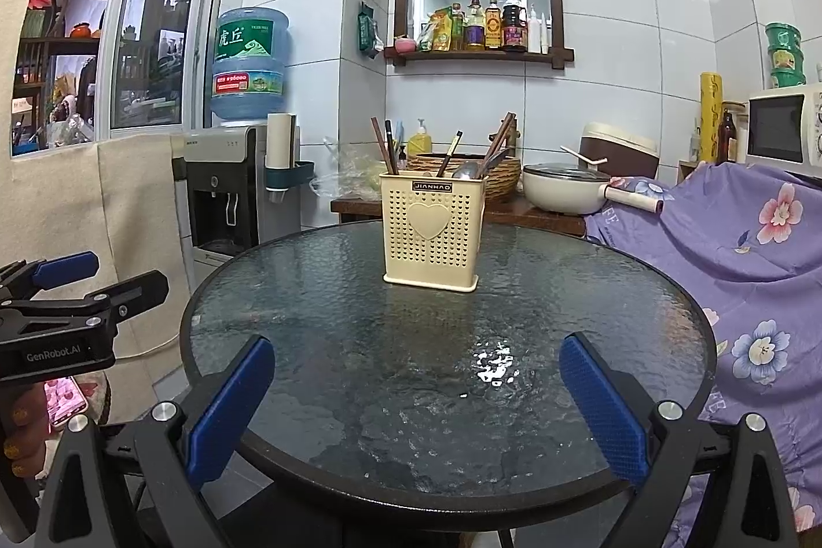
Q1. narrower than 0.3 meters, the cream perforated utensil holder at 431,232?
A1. Yes

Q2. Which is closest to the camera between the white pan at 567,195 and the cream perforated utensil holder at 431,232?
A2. The cream perforated utensil holder sits closer.

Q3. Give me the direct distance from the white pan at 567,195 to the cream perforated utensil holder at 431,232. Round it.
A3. My estimate is 62 centimeters.

